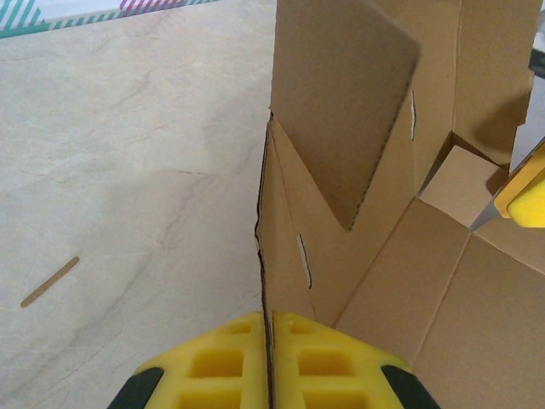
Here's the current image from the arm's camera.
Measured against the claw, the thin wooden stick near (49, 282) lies left.
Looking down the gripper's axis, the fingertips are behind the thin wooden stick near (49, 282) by 3.8 in.
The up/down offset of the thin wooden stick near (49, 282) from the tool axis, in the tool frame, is 2.4 in down.
